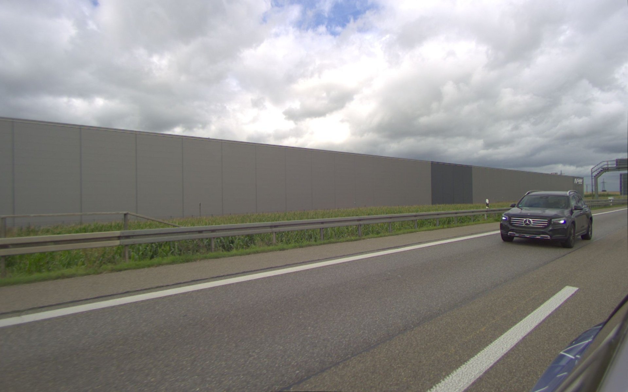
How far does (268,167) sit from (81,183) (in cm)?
3269

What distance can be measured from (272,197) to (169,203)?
20.8m

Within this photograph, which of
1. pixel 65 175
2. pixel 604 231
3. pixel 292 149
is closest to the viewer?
pixel 604 231

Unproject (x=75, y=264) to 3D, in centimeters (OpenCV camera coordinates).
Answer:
(-868, 257, 1203)

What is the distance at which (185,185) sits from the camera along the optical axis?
5773 cm

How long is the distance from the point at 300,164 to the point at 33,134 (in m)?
46.2

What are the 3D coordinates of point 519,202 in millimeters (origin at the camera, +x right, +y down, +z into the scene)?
(7289, 349, 11293)

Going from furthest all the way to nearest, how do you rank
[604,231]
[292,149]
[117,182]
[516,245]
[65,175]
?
[292,149] > [117,182] > [65,175] > [604,231] > [516,245]

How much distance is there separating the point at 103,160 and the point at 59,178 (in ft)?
20.1

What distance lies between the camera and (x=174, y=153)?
186 ft

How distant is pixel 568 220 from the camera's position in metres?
9.38

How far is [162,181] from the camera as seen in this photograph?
55.3m

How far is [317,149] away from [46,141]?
4972 centimetres

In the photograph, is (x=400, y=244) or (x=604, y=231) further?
(x=604, y=231)

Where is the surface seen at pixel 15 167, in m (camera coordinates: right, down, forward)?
(-39.61, -3.16, 43.75)

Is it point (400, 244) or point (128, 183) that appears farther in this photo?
point (128, 183)

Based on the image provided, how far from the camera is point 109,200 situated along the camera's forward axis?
165ft

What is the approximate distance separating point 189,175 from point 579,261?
190ft

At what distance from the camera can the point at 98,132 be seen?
49705 millimetres

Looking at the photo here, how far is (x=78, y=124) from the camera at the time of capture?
48123 millimetres

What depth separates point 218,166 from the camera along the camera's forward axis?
61599 mm

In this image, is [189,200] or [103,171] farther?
[189,200]

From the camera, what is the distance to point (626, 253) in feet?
27.8
